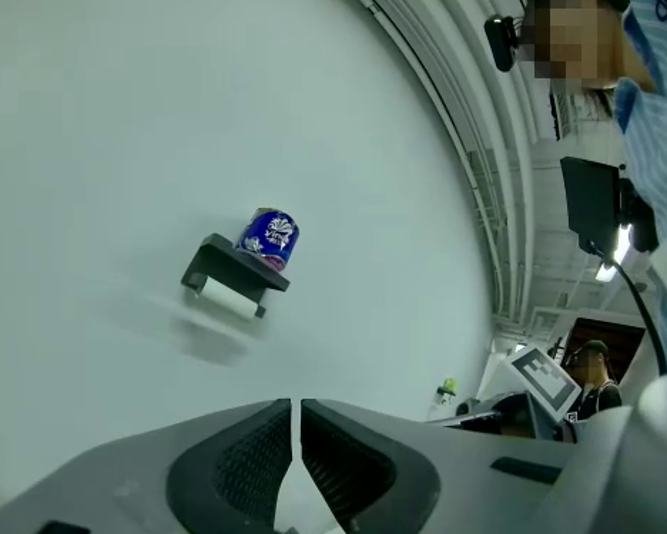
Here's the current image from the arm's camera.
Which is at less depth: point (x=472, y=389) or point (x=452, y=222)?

Of point (x=472, y=389) and point (x=452, y=222), the shallower in depth is point (x=452, y=222).

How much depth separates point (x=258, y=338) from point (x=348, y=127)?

Subtracting the depth of point (x=258, y=338) from that of point (x=348, y=127) gives 8.5 inches.

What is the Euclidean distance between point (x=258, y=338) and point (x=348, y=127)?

Taking depth into account, point (x=258, y=338) and point (x=348, y=127) are 27.2 inches apart.

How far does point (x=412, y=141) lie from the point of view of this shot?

The distance from the camera to point (x=412, y=141) is 39.0 inches.

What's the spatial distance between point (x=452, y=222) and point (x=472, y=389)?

Straight-line distance, point (x=452, y=222) to point (x=472, y=389): 107.6 inches.

